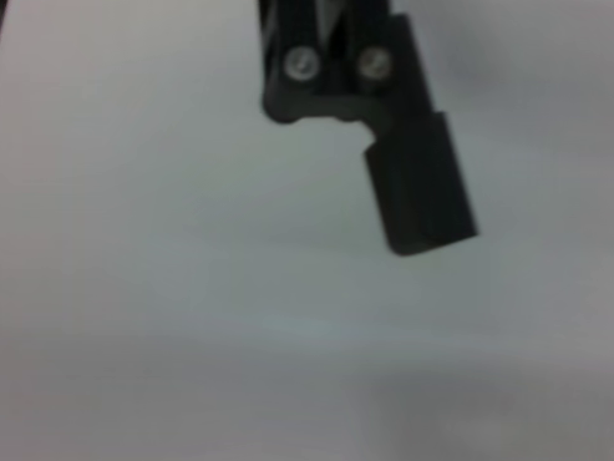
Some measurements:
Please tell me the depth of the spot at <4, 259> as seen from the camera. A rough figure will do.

I'd estimate 21 centimetres.

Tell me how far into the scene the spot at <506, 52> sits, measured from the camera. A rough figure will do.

Somewhere near 23 centimetres.

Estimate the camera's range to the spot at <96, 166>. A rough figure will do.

It's about 22 centimetres away.

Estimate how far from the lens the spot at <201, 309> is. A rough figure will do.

That's 21 centimetres.

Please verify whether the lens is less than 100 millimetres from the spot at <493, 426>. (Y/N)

N.

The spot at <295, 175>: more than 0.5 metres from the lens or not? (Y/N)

N.

